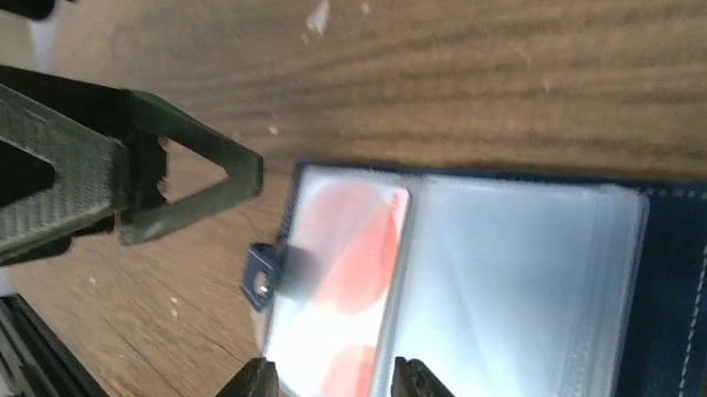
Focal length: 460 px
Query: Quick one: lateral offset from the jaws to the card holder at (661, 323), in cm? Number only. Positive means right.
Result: +8.0
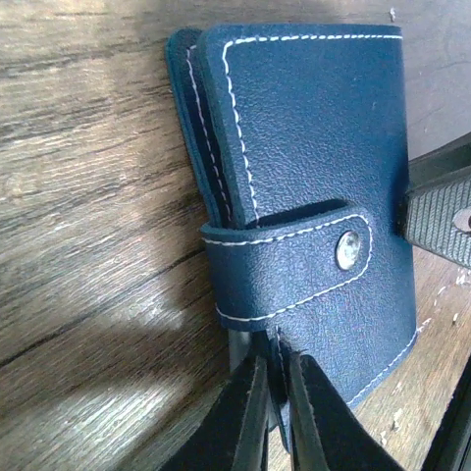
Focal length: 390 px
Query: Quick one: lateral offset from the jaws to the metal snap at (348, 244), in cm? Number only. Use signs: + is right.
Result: +1.8
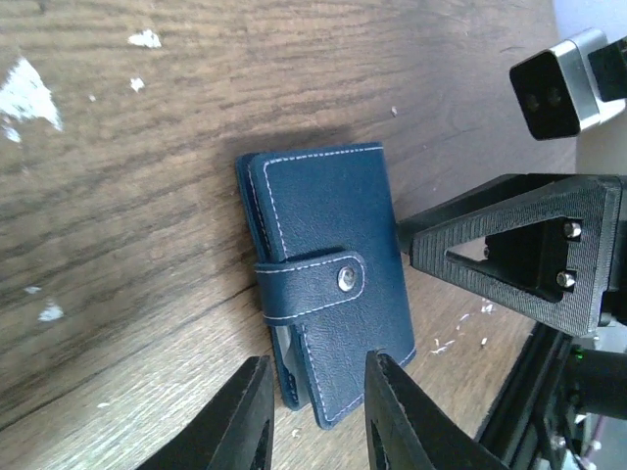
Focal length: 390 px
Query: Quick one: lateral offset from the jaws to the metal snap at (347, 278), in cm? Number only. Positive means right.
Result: +1.1
